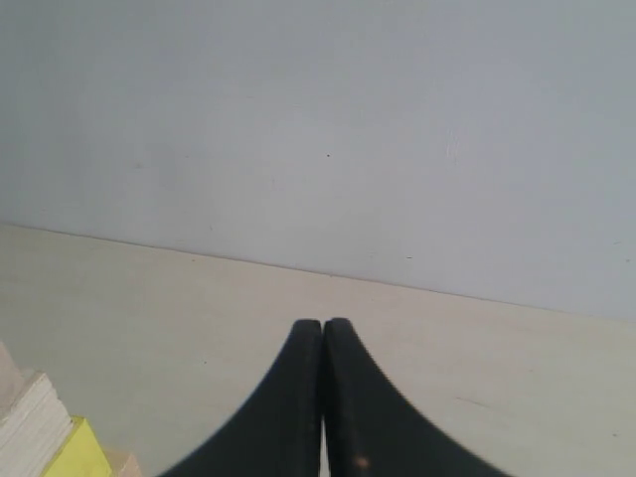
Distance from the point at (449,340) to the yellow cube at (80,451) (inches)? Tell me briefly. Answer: The distance is about 14.2 in.
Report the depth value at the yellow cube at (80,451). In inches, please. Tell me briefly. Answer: 11.6 in, roughly.
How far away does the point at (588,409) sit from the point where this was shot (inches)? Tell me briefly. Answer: It's about 17.6 in away.
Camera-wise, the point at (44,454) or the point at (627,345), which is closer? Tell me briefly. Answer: Going with the point at (44,454).
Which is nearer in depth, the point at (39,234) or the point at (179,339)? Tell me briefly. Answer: The nearer one is the point at (179,339).
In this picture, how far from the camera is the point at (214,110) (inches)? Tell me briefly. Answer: Looks like 20.9 in.
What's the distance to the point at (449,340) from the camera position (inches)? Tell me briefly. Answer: Roughly 20.4 in.
